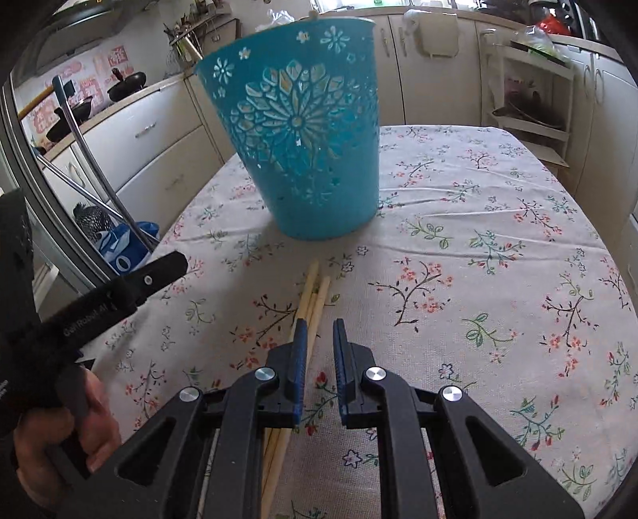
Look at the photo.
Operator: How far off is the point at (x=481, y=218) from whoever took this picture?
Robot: Maybe 0.174 m.
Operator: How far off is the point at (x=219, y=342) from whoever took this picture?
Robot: Maybe 0.154 m.
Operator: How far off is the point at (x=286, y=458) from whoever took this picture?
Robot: Maybe 0.097 m.
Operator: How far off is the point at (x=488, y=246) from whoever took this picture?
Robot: Maybe 0.154 m.
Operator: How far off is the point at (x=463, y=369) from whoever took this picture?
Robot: Maybe 0.107 m.
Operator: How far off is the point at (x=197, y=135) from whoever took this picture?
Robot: Maybe 1.167 m.
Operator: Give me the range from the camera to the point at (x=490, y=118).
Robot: That's 0.708 m.
